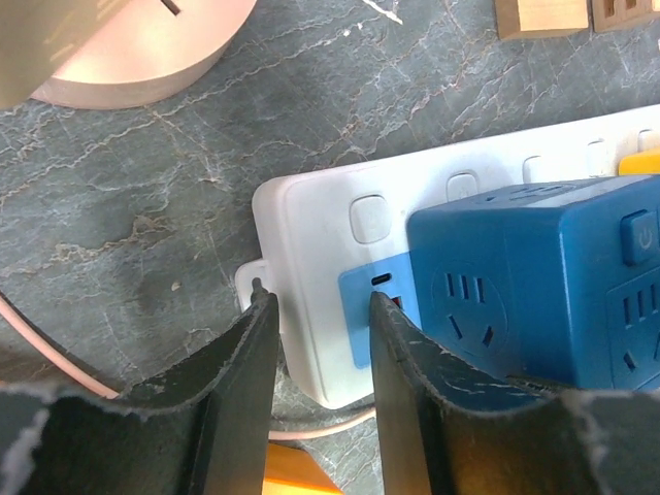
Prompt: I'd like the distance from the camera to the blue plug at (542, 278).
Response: I'd estimate 109 millimeters.

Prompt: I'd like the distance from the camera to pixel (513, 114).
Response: I'd estimate 218 millimeters.

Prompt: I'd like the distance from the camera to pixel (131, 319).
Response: I'd estimate 143 millimeters.

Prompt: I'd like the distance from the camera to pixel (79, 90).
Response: I'd estimate 113 millimeters.

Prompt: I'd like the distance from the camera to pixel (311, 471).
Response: I'd estimate 156 millimeters.

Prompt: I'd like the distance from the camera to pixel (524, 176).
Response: I'd estimate 180 millimeters.

